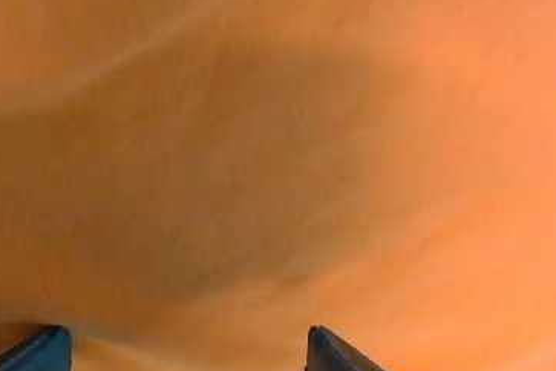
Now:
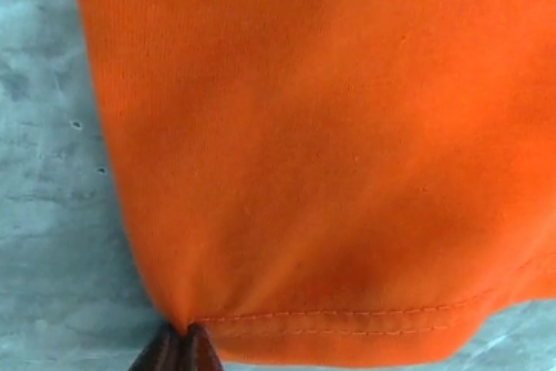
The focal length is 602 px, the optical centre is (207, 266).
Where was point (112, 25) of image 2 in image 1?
out of view
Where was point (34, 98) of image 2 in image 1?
out of view
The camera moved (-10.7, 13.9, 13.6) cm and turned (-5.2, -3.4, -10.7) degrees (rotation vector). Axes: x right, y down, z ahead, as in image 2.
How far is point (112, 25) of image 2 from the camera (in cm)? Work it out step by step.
Match in image 1: out of view, so can't triangulate
Depth ≈ 9.3 cm
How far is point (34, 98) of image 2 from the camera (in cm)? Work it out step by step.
Match in image 1: out of view, so can't triangulate
Depth ≈ 10.1 cm
